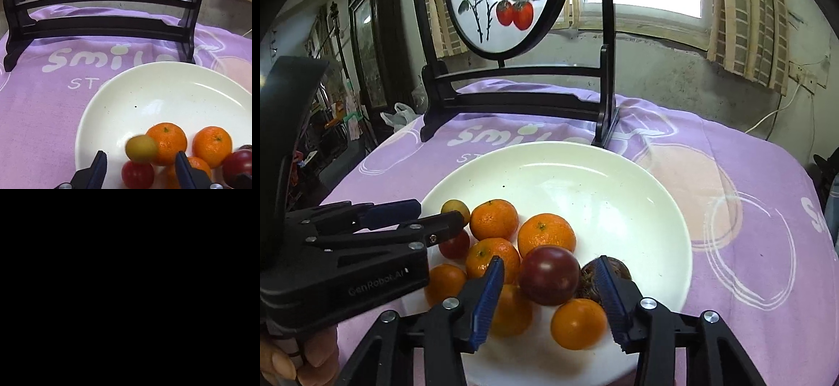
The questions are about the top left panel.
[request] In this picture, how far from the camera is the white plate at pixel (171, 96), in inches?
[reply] The camera is 9 in from the white plate at pixel (171, 96).
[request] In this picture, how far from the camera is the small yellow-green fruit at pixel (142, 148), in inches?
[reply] The camera is 5 in from the small yellow-green fruit at pixel (142, 148).
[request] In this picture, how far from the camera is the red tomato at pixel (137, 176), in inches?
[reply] The camera is 6 in from the red tomato at pixel (137, 176).
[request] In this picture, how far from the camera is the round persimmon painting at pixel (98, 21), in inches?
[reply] The camera is 11 in from the round persimmon painting at pixel (98, 21).
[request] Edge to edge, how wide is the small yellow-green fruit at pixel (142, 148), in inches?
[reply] It measures about 1 in.
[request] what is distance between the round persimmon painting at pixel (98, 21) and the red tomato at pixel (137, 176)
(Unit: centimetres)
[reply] Around 27 cm.
